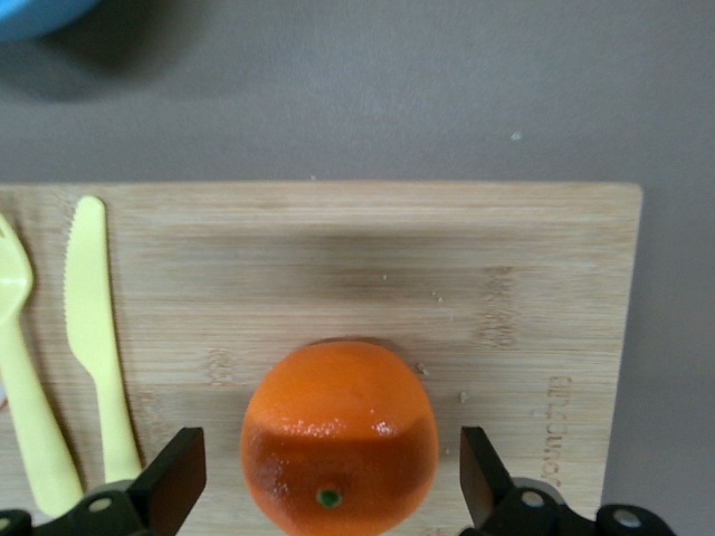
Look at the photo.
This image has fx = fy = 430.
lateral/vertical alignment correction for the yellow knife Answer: 4.2 inches to the left and 1.3 inches up
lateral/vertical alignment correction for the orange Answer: 0.1 inches to the right and 0.4 inches up
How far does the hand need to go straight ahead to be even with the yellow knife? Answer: 1.1 inches
